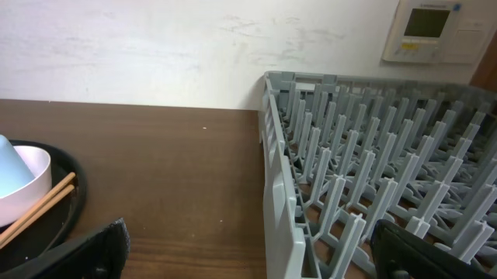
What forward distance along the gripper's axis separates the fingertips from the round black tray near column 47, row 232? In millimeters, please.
139 millimeters

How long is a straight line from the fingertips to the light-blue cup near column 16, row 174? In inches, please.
13.1 inches

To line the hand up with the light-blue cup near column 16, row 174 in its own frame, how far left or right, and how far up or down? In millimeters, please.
left 270 millimeters; down 89 millimeters

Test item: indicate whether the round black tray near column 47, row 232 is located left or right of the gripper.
left

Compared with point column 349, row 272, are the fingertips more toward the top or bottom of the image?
top

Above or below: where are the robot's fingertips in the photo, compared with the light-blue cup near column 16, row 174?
below

